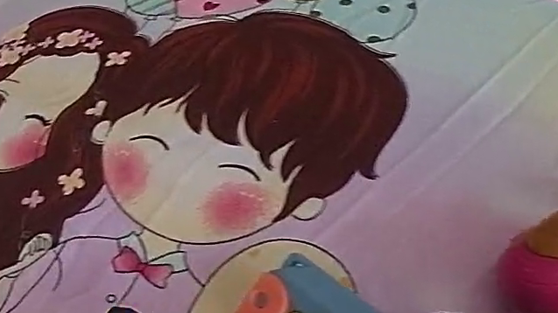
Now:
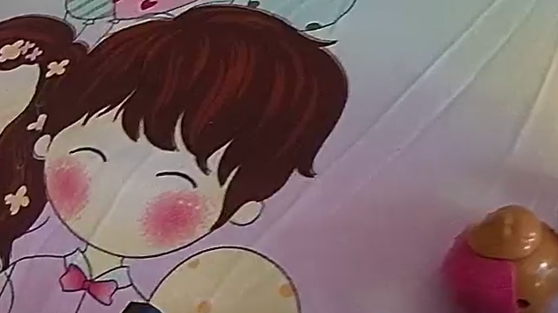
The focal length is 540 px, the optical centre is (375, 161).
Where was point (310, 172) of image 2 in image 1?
[371, 174]
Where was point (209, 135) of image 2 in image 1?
[273, 133]
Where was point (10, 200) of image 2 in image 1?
[64, 181]
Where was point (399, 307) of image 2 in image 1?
[452, 302]
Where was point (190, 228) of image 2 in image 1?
[251, 219]
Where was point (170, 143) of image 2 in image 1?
[233, 138]
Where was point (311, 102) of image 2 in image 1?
[372, 109]
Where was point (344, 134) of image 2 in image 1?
[403, 141]
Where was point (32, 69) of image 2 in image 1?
[92, 57]
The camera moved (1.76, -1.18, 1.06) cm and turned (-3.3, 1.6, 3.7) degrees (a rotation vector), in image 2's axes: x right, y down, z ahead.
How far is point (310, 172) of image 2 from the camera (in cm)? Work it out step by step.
In image 1: (371, 174)
Lens distortion: small
Without the rotation = (371, 174) rotated by (3.3, -1.6, -3.7) degrees = (356, 144)
Shift in x = 356 − 310 = 46 px
Pixels from centre = 356 − 375 = -19 px
Depth = (focal length × move right − pixels from centre × move ahead) ÷ shift = (540 × 1.76 − (-19) × 1.06) ÷ 46 = (950.4 − (-20.14)) ÷ 46 = 970.54 ÷ 46 = 21.1 cm
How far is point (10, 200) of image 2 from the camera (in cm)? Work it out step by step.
In image 1: (64, 181)
Lens distortion: too large to triangulate
Estimated depth ≈ 20.4 cm
